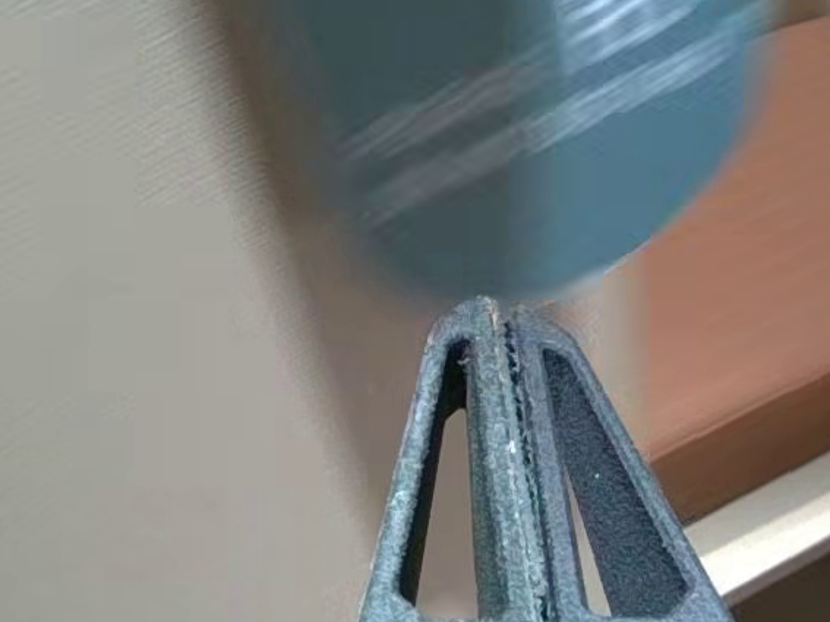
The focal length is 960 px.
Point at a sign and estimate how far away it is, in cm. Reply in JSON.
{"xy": [505, 51], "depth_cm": 15.6}
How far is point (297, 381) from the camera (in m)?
0.258
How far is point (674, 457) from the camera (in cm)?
59.0
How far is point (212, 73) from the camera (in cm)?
20.6
